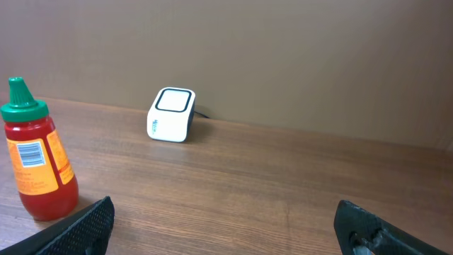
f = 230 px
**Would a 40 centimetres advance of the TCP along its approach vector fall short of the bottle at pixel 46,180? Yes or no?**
No

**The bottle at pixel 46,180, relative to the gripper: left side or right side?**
Left

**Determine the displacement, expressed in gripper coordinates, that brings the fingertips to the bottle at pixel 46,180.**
Left by 21.2 centimetres / down by 9.9 centimetres / forward by 14.5 centimetres

